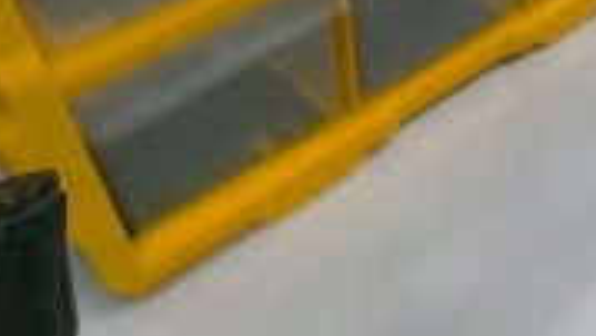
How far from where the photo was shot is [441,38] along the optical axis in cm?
35.8

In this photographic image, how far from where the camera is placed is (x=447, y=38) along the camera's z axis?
14.17 inches

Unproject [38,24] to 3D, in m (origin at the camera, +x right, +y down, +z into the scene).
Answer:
(-0.078, -0.043, 0.227)

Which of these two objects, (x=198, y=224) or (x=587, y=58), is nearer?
(x=198, y=224)

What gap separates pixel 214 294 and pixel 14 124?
0.119 m

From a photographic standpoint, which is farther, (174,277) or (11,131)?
(174,277)

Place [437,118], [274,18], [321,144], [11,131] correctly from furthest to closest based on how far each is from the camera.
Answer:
[437,118] → [321,144] → [274,18] → [11,131]

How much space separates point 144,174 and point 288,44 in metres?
0.077

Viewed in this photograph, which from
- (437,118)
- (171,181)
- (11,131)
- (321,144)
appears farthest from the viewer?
(437,118)

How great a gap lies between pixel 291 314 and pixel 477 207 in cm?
9.9

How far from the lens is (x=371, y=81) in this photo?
34.2 centimetres

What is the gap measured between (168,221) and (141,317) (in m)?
0.042

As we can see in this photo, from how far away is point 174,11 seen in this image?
0.253 metres

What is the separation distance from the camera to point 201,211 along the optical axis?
1.033 ft

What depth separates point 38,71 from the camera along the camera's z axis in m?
0.227

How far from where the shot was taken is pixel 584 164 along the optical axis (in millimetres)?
338

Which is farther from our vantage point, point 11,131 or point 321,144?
point 321,144

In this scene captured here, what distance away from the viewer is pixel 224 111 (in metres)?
0.297

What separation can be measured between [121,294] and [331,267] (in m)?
0.091

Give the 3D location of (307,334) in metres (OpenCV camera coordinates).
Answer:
(0.005, 0.068, 0.295)

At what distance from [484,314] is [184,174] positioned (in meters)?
0.136

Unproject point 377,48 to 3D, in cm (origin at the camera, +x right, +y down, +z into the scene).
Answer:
(3.7, -5.5, 33.2)

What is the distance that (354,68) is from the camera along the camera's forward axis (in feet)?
1.065
